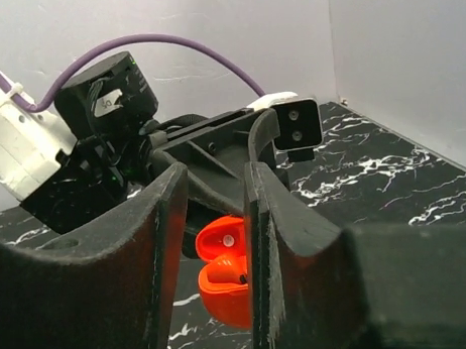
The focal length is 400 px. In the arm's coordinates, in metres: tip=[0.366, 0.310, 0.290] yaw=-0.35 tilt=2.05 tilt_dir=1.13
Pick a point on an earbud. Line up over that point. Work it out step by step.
Earbud: pixel (226, 268)
Spot straight below the gripper: (240, 296)
Error right in the picture ≈ -0.005 m
Error up in the picture ≈ 0.011 m
Picture right, in the arm's axes = (cos(yaw), sin(yaw)) = (cos(-0.35), sin(-0.35)) = (0.939, -0.343)
Picture up, in the arm's axes = (-sin(yaw), cos(yaw)) = (0.343, 0.939)
Move = error right · picture right + error up · picture up = -0.005 · (0.939, -0.343) + 0.011 · (0.343, 0.939) = (-0.001, 0.012) m
Target = tip + move = (0.366, 0.310) + (-0.001, 0.012) = (0.365, 0.322) m
Distance to move = √((-0.001)² + 0.012²) = 0.012 m
Already lined up (within 0.02 m)? 0.012 < 0.02, so yes
